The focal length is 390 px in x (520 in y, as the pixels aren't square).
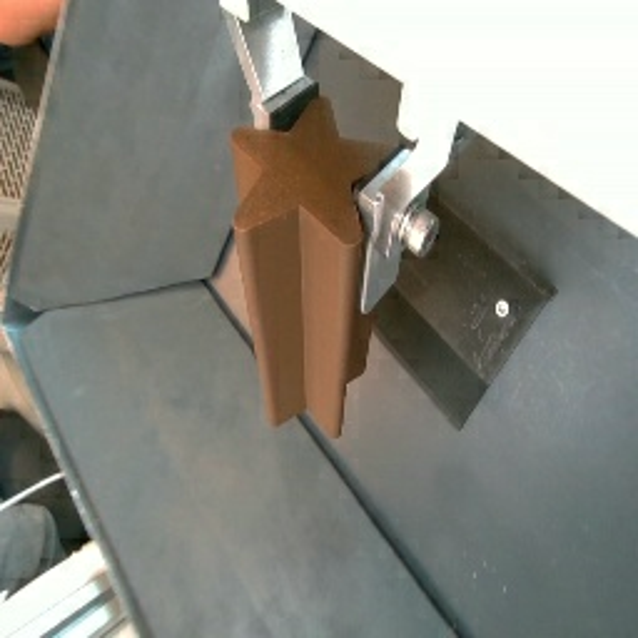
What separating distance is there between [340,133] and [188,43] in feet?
0.537

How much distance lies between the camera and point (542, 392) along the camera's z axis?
307mm

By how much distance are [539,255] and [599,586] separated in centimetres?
19.5

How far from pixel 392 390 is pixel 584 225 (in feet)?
0.603

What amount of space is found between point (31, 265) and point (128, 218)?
0.399ft

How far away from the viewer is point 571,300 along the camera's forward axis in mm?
294

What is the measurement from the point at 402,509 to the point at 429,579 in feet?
0.173

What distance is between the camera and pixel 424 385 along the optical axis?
1.044ft

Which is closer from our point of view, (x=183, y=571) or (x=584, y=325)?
(x=584, y=325)

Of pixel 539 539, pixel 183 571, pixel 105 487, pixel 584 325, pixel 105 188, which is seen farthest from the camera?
pixel 105 188

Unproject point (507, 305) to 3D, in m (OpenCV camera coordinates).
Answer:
(0.155, -0.008, 0.307)

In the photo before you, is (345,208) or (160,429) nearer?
(345,208)

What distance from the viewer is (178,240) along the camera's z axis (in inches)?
17.97

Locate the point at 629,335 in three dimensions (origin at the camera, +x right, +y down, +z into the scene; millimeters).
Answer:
(229, 9, 277)

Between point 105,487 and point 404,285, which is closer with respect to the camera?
point 404,285

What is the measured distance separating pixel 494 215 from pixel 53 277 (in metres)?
0.477

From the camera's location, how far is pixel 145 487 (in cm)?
39.1

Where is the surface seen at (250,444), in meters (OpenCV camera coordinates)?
(-0.064, 0.099, 0.407)

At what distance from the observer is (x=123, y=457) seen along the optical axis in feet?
1.318

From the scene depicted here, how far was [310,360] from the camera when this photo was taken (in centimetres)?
14.6

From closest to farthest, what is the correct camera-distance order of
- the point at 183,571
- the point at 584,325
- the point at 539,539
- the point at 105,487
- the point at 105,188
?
the point at 584,325, the point at 539,539, the point at 183,571, the point at 105,487, the point at 105,188

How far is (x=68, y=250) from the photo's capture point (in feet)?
1.467

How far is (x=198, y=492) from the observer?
15.30 inches
